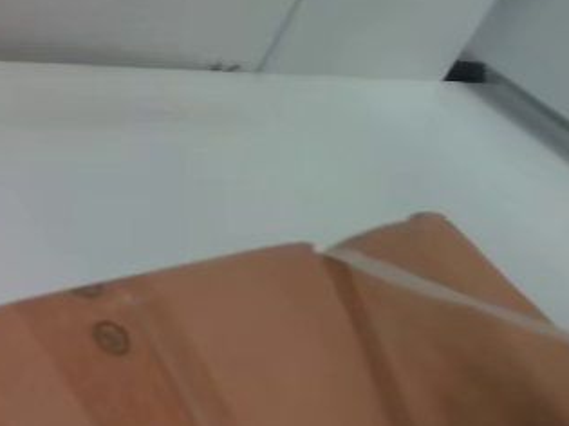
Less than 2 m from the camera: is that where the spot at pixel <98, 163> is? yes
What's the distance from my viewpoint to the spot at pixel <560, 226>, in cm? 111.6 cm
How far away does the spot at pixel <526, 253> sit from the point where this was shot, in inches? 39.7 in
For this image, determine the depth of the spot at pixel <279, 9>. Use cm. 103.4 cm
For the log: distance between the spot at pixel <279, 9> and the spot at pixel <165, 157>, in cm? 27.7 cm
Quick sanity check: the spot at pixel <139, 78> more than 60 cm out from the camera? yes
